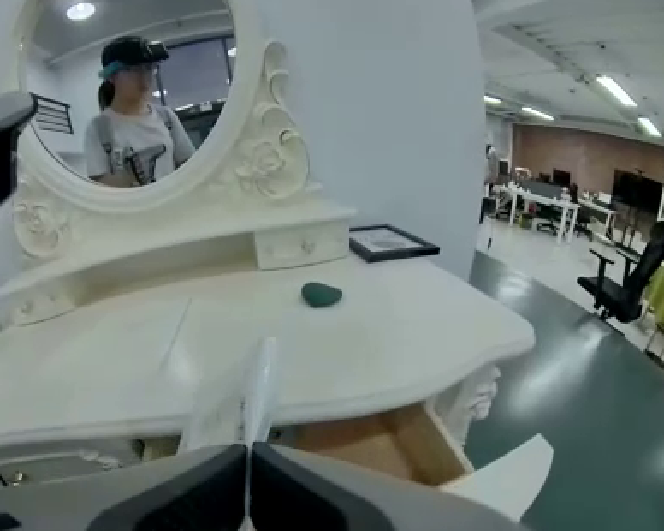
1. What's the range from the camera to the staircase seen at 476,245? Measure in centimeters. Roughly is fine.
not visible
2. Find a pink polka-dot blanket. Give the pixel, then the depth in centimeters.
no pink polka-dot blanket visible
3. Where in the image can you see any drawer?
403,442
